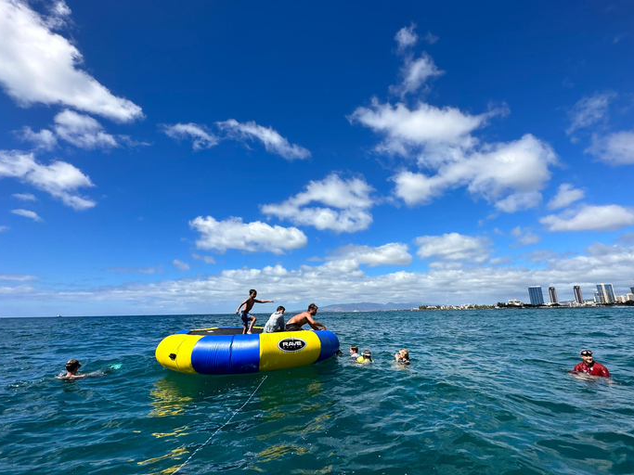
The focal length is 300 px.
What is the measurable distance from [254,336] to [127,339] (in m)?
21.1

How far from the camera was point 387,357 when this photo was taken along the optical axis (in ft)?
46.0

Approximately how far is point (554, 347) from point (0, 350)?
3354 centimetres

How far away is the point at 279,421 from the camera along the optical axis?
21.3 ft

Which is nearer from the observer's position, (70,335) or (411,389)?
(411,389)

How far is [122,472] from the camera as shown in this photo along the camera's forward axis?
469cm

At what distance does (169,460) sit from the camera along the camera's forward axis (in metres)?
5.01

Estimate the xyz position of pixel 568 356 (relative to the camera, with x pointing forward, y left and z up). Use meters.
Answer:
(12.97, -11.35, -5.43)

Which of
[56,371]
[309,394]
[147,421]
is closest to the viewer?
[147,421]

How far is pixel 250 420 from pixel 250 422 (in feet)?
0.34

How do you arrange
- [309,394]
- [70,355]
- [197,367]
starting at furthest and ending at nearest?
[70,355], [197,367], [309,394]

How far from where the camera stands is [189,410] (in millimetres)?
7460

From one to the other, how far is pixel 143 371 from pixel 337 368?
7543 mm

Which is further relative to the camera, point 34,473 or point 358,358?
point 358,358

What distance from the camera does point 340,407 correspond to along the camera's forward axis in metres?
7.28

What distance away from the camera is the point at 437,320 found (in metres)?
57.1

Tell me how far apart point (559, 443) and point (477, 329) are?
94.1ft

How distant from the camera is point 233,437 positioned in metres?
5.81

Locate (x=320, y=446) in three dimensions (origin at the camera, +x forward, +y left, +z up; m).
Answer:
(5.25, -0.08, -3.69)

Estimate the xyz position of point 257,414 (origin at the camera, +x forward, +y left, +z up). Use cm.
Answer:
(700, 135, -412)

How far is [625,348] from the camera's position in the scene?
1469 cm

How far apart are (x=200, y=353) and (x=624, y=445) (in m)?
10.3

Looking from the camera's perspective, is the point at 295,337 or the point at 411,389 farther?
the point at 295,337
